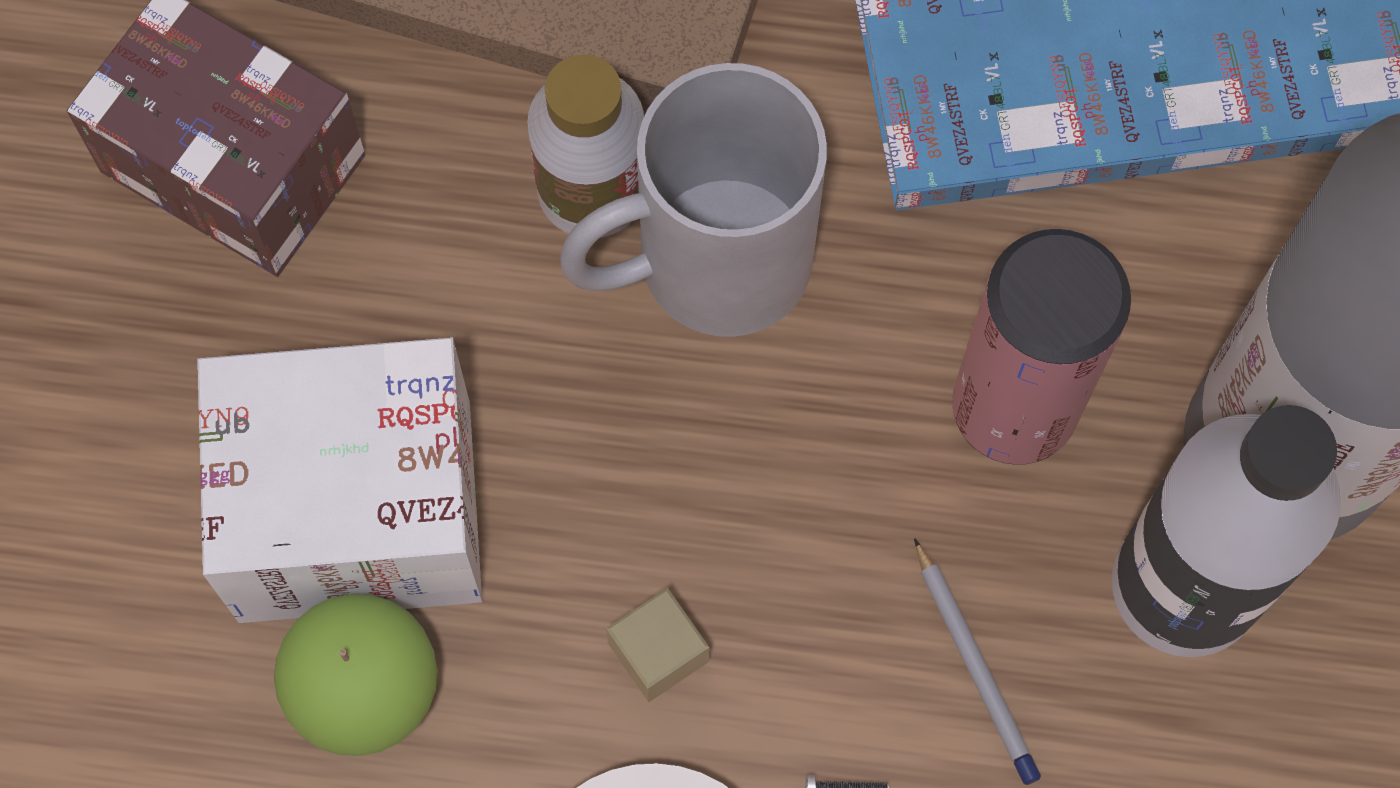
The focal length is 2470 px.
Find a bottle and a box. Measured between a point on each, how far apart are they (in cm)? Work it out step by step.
Bottle: pixel (584, 140), depth ≈ 97.8 cm
Box: pixel (219, 131), depth ≈ 99.9 cm
Gap across the image ≈ 14.9 cm
Depth gap = 99.9 − 97.8 = 2.1 cm
Distance = √(gap across the image² + depth gap²) = √(14.9² + 2.1²) = 15.0 cm
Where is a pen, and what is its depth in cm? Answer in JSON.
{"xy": [977, 668], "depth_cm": 98.6}
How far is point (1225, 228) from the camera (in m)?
1.056
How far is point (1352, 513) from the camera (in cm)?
97.2
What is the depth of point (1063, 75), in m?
1.059
